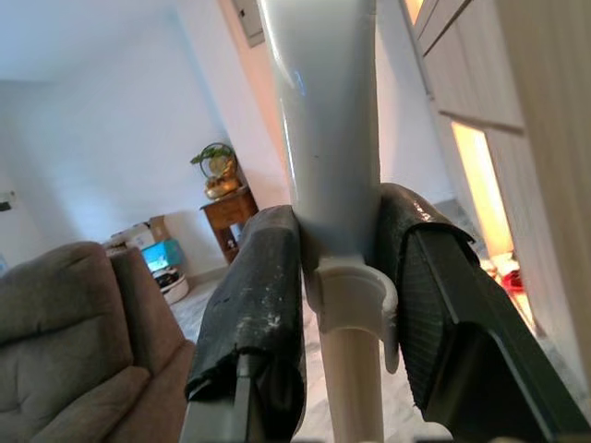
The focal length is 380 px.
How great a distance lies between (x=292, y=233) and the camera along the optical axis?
0.251 feet

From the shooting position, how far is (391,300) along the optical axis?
70 mm

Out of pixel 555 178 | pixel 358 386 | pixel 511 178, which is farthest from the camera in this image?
pixel 511 178

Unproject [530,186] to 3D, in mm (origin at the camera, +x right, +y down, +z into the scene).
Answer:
(536, -66, 857)

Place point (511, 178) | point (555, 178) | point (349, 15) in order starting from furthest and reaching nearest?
point (511, 178), point (555, 178), point (349, 15)

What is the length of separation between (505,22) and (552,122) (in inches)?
8.83

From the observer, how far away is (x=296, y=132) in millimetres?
78

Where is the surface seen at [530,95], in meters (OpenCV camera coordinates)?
(0.470, -0.241, 0.752)

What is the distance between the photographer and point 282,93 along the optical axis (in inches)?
3.01

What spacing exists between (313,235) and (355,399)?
0.057 meters

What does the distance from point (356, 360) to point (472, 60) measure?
47.45 inches

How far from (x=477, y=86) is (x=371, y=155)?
1202 millimetres

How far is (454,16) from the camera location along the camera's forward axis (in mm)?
1125

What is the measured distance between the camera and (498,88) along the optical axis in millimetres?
895

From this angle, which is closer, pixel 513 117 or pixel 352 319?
pixel 352 319

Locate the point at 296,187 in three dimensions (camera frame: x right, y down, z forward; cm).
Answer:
(0.0, -0.6, 8.3)

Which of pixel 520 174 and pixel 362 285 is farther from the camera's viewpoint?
pixel 520 174

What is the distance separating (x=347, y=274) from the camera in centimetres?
7.4

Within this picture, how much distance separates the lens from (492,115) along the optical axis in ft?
3.297

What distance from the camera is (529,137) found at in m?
0.777

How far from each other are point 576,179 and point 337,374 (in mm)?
887

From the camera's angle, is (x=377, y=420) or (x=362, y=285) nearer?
(x=362, y=285)
